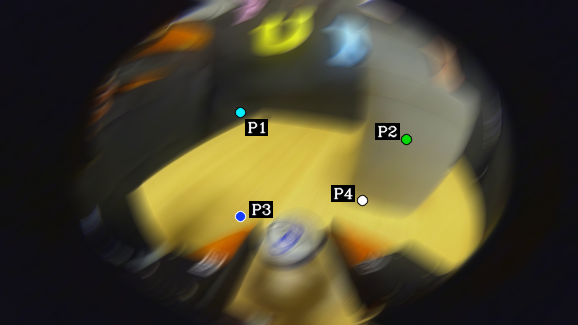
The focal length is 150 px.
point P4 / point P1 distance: 867mm.
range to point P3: 264mm.
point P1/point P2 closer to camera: Point P2.
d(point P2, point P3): 337mm.
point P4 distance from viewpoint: 276mm.
